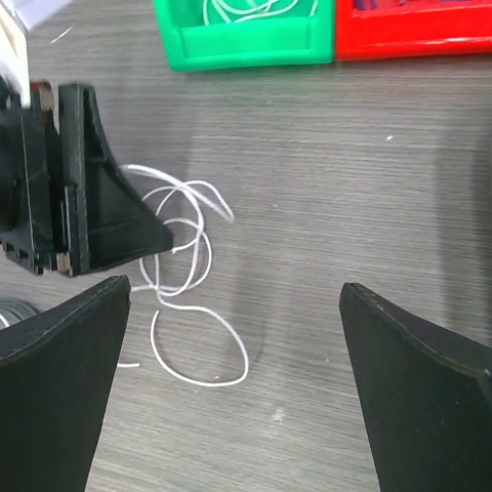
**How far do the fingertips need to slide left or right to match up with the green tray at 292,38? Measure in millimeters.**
I need to move sideways to line up with the green tray at 292,38, and the move is 37 mm right.

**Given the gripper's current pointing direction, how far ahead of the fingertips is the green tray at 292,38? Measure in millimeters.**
The gripper's remaining advance to be level with the green tray at 292,38 is 193 mm.

